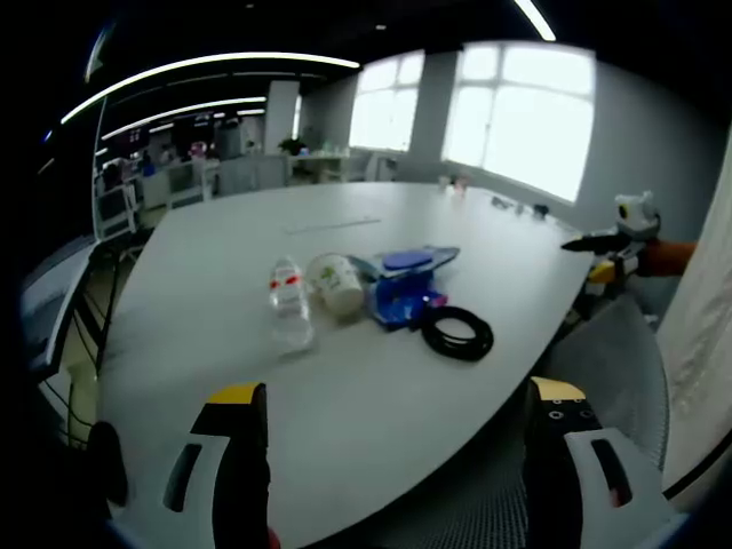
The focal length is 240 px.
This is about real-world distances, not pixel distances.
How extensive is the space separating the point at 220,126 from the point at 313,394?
3.06m

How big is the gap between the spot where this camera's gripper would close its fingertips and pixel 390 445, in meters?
0.13

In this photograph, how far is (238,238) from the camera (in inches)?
20.57

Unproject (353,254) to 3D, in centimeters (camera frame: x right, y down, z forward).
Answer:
(-7.4, -5.9, 51.5)

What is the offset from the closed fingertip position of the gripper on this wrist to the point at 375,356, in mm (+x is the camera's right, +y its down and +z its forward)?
(-14, 41, 167)

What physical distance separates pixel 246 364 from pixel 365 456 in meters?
0.17

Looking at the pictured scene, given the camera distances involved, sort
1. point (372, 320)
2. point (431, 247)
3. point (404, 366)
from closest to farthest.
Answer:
point (404, 366), point (372, 320), point (431, 247)

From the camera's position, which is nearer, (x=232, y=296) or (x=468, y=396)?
(x=468, y=396)

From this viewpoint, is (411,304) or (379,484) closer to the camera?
(379,484)

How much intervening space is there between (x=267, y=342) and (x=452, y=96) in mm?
3295

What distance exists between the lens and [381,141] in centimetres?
351.3

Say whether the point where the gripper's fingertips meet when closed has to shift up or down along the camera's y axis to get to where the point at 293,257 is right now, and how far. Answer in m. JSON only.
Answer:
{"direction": "up", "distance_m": 0.100}

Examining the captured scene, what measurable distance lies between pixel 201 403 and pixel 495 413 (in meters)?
0.33

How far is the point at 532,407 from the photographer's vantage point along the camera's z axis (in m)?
0.09

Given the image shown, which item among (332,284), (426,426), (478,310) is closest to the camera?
(426,426)

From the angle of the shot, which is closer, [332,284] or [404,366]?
[404,366]

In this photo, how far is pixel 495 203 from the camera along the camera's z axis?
1416 mm

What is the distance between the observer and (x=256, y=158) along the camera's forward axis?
1.13 meters

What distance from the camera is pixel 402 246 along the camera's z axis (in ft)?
1.92

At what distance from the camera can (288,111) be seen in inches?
169.19

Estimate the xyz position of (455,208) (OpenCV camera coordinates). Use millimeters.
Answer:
(299, -328, 1028)

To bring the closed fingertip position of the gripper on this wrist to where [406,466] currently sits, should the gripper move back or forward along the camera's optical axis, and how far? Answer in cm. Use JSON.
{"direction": "forward", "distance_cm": 5.2}

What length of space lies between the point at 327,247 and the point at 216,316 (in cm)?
29.4

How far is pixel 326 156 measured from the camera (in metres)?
3.00

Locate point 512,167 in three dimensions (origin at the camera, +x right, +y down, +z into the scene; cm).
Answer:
(132.4, -122.2, 214.8)

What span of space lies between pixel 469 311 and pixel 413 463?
10.11 inches

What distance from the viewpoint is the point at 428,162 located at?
2.93 m
